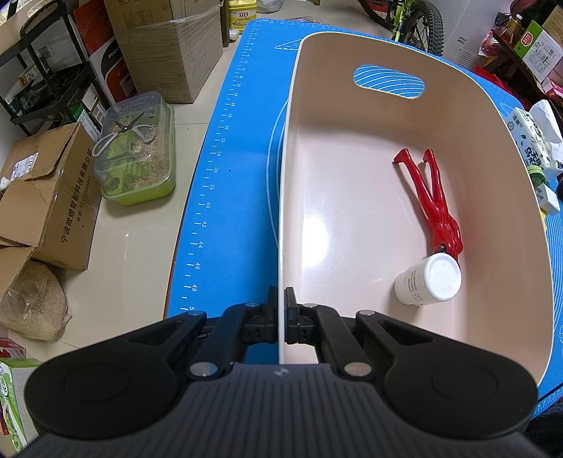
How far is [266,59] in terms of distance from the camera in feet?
1.09

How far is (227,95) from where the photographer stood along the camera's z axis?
29.8 centimetres

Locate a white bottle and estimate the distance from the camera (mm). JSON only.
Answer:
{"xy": [428, 280], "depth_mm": 170}

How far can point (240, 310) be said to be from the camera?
0.312 feet

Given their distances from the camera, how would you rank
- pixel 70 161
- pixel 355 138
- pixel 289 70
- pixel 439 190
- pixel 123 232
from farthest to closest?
pixel 123 232 > pixel 70 161 > pixel 289 70 > pixel 355 138 > pixel 439 190

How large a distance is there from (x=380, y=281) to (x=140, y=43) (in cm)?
93.2

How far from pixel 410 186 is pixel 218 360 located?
0.27 metres

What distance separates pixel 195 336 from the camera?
0.251 ft

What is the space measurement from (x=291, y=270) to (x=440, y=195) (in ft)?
0.57

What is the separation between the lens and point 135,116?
2.083 ft

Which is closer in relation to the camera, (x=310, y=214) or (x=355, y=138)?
(x=310, y=214)

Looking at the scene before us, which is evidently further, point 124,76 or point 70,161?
point 124,76

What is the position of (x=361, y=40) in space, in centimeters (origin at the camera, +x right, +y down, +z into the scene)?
(7.2, -17.1, 18.6)

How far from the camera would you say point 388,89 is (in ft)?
1.08

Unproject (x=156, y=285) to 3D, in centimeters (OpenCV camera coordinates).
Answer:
(-34.2, 15.1, 64.4)

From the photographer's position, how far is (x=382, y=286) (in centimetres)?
22.2

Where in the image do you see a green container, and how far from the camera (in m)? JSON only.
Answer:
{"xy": [137, 152], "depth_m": 0.643}

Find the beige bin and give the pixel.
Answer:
(287, 176)

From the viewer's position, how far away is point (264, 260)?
22.9 centimetres

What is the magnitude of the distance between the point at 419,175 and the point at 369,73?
0.669ft
